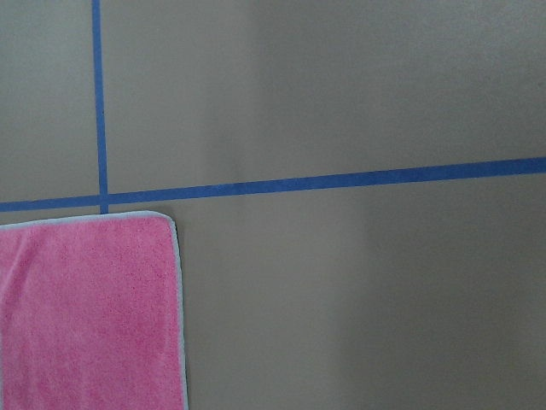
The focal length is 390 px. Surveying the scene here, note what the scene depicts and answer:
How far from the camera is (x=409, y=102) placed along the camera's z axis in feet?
0.925

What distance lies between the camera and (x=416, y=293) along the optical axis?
0.278 meters

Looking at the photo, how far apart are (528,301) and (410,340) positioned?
8.0 centimetres

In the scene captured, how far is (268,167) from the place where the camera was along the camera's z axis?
12.56 inches

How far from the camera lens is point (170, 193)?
353 millimetres

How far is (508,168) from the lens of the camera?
0.259m

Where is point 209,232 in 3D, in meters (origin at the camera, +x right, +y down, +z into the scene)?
(-0.055, 0.025, 0.338)

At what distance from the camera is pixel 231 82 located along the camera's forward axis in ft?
1.091

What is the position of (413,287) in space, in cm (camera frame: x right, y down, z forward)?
(9.9, 5.9, 27.9)

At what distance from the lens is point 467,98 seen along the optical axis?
0.881 feet

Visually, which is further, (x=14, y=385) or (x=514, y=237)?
(x=14, y=385)

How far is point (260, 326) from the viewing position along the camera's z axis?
31.9 centimetres

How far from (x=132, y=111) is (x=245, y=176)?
133 mm

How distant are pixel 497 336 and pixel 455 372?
0.125 ft

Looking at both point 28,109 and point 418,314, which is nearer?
point 418,314

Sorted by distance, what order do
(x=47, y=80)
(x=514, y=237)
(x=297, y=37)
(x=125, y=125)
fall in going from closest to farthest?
(x=514, y=237) < (x=297, y=37) < (x=125, y=125) < (x=47, y=80)

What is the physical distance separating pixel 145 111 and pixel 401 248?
25.4 centimetres

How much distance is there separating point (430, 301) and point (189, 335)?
0.200 metres

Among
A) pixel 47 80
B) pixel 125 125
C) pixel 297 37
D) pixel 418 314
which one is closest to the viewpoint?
pixel 418 314

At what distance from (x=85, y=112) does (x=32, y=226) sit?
0.441 feet

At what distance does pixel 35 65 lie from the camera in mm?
416

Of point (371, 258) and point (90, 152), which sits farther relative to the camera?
point (90, 152)

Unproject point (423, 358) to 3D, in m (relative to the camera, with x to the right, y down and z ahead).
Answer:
(0.106, 0.109, 0.276)
